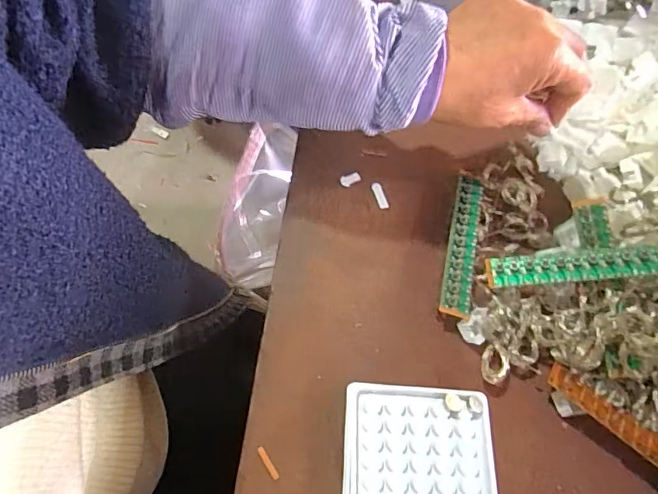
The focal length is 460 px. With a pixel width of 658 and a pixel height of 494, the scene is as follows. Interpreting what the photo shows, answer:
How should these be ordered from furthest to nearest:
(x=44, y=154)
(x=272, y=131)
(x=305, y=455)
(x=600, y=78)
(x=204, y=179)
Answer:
(x=204, y=179) → (x=272, y=131) → (x=600, y=78) → (x=305, y=455) → (x=44, y=154)

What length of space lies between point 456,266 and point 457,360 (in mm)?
70

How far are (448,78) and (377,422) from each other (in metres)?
0.228

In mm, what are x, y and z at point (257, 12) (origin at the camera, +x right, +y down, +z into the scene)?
(-43, -140, 274)

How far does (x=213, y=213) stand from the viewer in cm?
117.5

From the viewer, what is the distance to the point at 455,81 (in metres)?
0.297

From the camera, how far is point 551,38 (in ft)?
0.979

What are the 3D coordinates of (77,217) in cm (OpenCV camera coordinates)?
(-12.9, -1.5, 22.9)

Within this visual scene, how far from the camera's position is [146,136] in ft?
3.904

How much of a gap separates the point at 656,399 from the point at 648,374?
18 millimetres

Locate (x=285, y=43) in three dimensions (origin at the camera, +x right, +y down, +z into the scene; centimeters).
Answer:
(-2.7, -12.2, 27.7)

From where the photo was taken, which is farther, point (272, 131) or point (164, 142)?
point (164, 142)

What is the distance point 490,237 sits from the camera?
38.3 cm

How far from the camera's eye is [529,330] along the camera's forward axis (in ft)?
1.167

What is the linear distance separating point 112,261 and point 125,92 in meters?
0.112

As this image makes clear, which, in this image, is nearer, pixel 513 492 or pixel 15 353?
pixel 15 353

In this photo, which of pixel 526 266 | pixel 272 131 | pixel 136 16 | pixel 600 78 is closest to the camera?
pixel 136 16

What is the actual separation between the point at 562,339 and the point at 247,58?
11.41 inches

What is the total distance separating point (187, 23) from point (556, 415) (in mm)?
368

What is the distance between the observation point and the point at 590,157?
0.417m

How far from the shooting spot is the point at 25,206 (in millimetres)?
198

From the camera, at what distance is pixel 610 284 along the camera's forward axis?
35.1 cm

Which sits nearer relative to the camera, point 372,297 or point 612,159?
point 372,297
